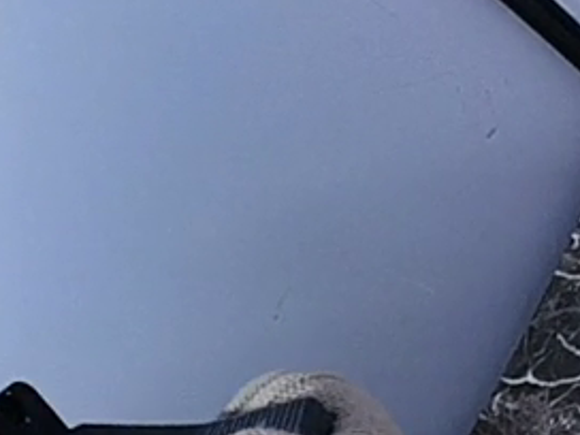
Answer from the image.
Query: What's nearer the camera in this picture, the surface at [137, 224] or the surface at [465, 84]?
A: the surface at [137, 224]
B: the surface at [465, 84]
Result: A
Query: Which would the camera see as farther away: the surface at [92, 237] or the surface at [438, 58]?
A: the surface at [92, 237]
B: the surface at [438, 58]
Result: B
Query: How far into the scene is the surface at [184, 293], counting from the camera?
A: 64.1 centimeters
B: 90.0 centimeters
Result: A
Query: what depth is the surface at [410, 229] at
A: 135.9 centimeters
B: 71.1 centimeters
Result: B
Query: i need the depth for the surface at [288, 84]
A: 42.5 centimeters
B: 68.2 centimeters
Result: B
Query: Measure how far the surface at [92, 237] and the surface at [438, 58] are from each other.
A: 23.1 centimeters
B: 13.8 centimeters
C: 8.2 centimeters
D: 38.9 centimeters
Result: D
